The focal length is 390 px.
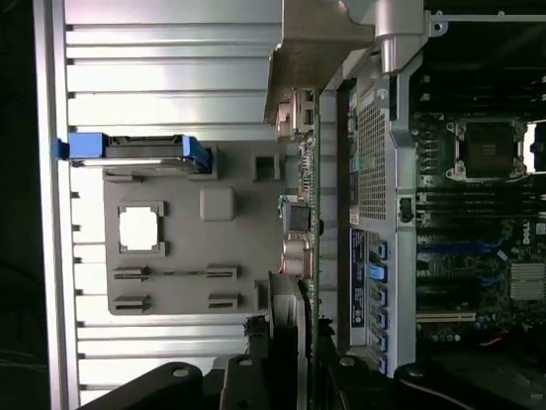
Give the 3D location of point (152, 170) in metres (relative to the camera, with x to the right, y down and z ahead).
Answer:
(-0.134, -0.038, 0.433)

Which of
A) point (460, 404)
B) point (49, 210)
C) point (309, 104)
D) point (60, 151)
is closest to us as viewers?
point (460, 404)

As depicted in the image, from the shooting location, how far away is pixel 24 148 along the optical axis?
1309mm

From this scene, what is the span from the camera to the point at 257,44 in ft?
1.556

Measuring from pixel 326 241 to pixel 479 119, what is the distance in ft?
0.754

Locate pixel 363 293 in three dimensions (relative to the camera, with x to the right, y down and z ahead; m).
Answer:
(0.108, 0.106, 0.463)

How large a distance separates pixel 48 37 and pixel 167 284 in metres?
0.331

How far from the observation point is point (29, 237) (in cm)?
130.6

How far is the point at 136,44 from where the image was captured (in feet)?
1.548

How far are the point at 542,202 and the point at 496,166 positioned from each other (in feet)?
0.236

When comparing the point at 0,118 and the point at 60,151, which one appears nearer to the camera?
the point at 60,151

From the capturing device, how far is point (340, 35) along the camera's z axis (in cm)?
10.6

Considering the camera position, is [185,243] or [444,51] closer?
[444,51]

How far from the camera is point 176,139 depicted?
0.320 metres

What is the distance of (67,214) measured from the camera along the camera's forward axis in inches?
18.49

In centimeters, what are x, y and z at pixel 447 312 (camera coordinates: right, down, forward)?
(20.8, 12.8, 45.9)

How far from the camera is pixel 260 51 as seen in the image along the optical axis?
0.474 m

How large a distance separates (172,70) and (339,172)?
9.26 inches

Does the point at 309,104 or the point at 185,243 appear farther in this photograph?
the point at 185,243

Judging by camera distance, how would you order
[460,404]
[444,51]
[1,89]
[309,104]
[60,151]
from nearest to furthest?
[460,404], [309,104], [60,151], [444,51], [1,89]

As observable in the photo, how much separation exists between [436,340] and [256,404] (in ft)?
1.445

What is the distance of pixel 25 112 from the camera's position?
1.308m

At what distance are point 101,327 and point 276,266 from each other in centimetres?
23.1
